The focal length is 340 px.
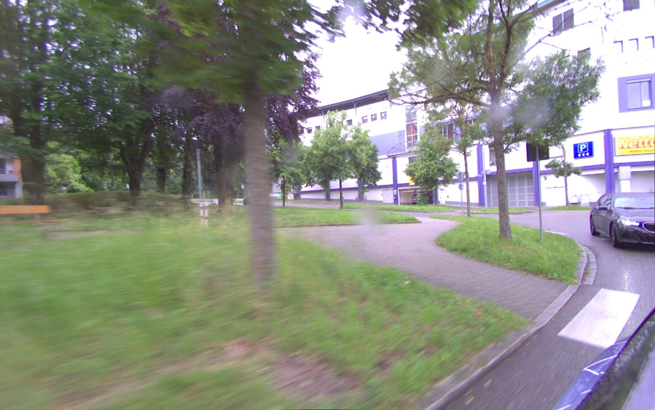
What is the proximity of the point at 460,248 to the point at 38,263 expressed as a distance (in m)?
8.61

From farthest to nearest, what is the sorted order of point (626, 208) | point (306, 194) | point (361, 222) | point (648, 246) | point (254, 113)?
point (306, 194), point (361, 222), point (626, 208), point (648, 246), point (254, 113)

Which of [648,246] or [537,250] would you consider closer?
[537,250]

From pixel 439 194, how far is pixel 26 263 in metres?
52.3

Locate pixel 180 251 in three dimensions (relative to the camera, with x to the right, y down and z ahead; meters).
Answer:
(-2.00, 0.69, 4.77)

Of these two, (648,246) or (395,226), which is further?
(395,226)

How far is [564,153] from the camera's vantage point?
34.9 m

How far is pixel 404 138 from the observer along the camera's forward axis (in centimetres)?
5550

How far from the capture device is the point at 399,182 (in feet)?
185

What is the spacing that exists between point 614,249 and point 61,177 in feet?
178

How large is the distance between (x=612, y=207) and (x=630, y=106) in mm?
33536

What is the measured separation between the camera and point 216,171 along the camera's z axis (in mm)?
19054

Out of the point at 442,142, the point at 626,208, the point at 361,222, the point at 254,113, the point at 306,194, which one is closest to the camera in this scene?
the point at 254,113

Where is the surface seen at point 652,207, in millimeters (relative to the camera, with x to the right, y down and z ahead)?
(9269, 183, 9528)

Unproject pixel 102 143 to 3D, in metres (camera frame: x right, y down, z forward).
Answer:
(-10.62, -2.66, 16.31)

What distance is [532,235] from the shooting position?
32.3ft

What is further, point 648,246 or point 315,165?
point 315,165

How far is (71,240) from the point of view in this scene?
4421 millimetres

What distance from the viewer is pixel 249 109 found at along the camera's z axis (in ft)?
12.9

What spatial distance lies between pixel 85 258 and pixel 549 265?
8.08 metres

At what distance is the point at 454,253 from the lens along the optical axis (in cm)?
857

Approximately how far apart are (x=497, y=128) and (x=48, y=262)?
383 inches

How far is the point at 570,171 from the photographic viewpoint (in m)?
34.8
